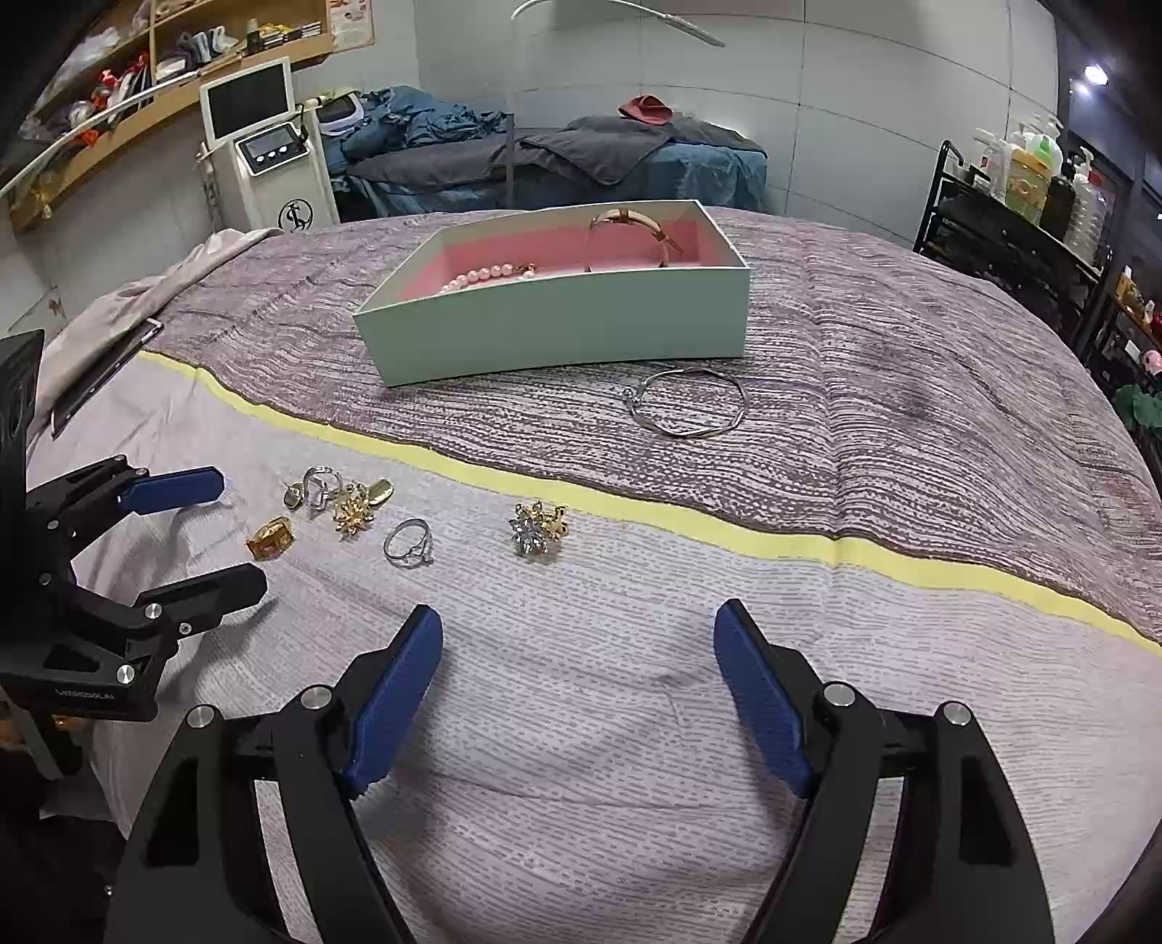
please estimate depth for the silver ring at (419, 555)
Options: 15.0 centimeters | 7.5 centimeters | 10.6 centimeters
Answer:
15.0 centimeters
